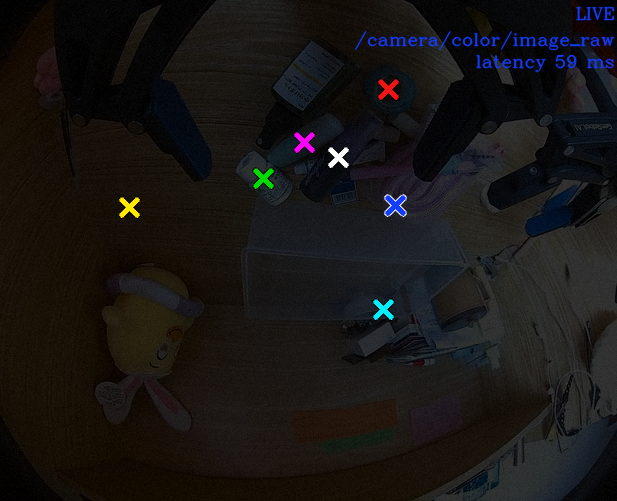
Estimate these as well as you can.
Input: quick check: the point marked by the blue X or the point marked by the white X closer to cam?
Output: point marked by the white X
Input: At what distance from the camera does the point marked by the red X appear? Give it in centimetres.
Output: 15.9
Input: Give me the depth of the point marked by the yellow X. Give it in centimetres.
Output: 22.5
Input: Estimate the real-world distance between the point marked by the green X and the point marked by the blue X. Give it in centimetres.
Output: 12.4
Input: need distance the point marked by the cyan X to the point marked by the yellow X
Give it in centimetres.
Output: 39.3
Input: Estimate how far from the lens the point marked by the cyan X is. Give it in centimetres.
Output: 36.4
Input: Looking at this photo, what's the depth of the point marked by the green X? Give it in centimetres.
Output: 19.5
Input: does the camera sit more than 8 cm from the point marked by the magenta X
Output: yep
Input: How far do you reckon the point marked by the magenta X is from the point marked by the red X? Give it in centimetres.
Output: 8.5
